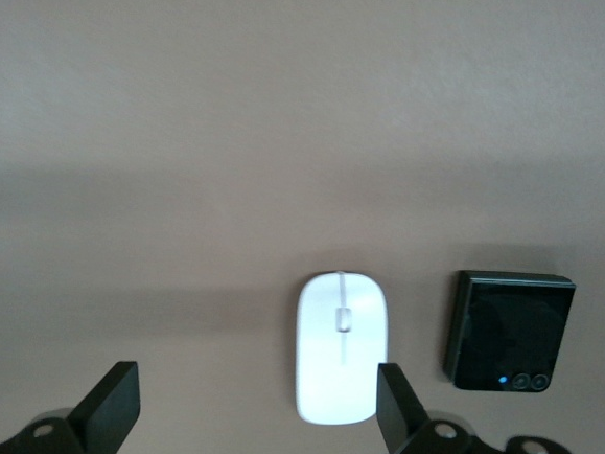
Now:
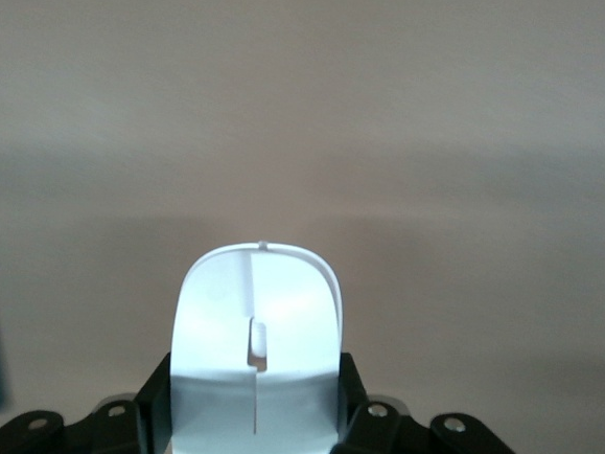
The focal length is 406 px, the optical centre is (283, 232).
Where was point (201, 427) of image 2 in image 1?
out of view
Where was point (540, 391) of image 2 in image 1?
[330, 254]
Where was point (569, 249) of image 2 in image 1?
[341, 95]
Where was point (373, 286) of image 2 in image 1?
[141, 140]
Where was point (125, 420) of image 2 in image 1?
on the gripper
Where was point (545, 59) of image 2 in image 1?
out of view
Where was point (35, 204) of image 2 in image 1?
out of view
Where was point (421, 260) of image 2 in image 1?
[188, 111]
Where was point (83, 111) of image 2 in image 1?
out of view
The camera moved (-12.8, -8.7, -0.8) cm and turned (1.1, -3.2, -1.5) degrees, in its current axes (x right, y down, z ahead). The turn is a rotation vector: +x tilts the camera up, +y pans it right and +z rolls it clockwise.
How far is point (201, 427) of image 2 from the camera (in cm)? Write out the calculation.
Same point in image 1: out of view, so can't triangulate
Estimated depth ≈ 13.2 cm
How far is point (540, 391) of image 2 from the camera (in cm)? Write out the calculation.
Same point in image 1: (330, 254)
Lens distortion: small
With the camera's turn undone = (330, 254) rotated by (-1.1, 3.2, 1.5) degrees = (353, 264)
Shift in x = 353 − 540 = -187 px
Pixels from centre = 353 − 283 = 70 px
Depth = (focal length × move right − pixels from centre × move ahead) ÷ shift = (406 × (-12.8) − 70 × (-0.8)) ÷ (-187) = (-5196.8 − (-56)) ÷ (-187) = -5140.8 ÷ (-187) = 27.5 cm
